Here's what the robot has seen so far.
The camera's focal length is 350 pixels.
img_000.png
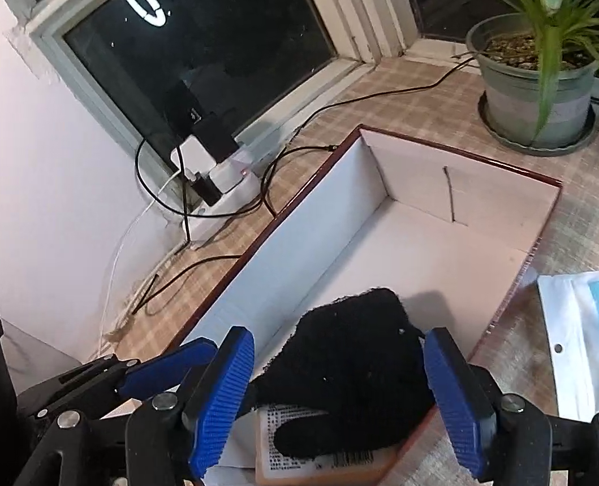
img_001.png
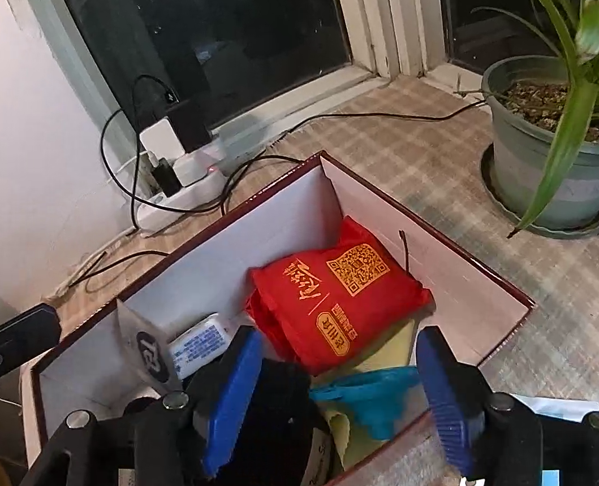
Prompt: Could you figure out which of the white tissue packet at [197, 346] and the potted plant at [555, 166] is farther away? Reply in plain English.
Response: That would be the white tissue packet.

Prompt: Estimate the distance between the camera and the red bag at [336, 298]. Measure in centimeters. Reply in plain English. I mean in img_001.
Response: Roughly 23.7 cm.

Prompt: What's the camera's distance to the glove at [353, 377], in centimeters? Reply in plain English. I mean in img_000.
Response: Its depth is about 21.7 cm.

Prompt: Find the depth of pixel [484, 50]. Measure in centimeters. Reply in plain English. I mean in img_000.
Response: Around 30.6 cm.

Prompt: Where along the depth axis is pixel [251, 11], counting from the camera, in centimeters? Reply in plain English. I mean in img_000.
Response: 44.6 cm.

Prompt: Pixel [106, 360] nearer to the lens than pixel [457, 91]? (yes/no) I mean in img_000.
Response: yes

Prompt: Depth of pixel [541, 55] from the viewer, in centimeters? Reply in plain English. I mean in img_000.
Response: Roughly 18.2 cm.

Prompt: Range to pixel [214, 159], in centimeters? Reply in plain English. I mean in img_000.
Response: Roughly 45.2 cm from the viewpoint.

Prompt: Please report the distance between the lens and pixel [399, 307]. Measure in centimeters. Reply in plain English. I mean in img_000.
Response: 23.5 cm, roughly.

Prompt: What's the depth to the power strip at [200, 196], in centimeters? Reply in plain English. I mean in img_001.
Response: It's about 41.2 cm away.

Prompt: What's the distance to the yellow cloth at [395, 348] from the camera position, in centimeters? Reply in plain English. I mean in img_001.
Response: Roughly 24.6 cm from the viewpoint.

